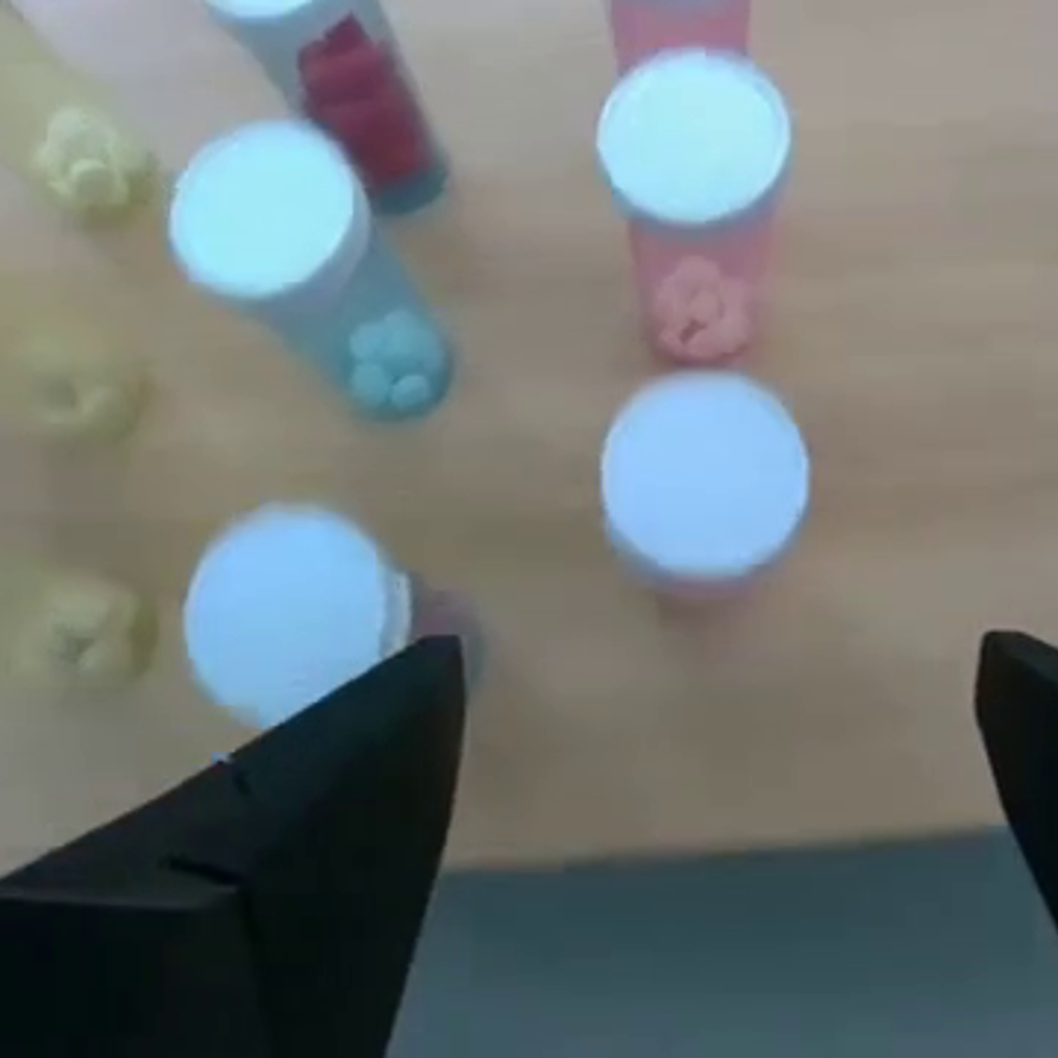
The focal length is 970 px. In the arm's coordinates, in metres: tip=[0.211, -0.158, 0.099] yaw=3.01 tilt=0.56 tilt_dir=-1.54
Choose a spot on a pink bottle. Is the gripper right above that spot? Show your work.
Pink bottle: at (706, 483)
Going straight down, the gripper lands at: (747, 701)
Offset right in the picture ≈ -0.005 m
Offset up in the picture ≈ 0.030 m
Picture right, in the arm's axes = (cos(yaw), sin(yaw)) = (cos(3.01), sin(3.01)) = (-0.991, 0.131)
Picture up, in the arm's axes = (-sin(yaw), cos(yaw)) = (-0.131, -0.991)
Move = offset right × picture right + offset up × picture up = -0.005 × (-0.991, 0.131) + 0.030 × (-0.131, -0.991) = (0.001, -0.030) m
Goal = tip + move = (0.211, -0.158) + (0.001, -0.030) = (0.212, -0.188) m
Distance to move = √(0.001² + (-0.030)²) = 0.030 m
Lined up (within 0.02 m)? 0.030 ≥ 0.02, so no
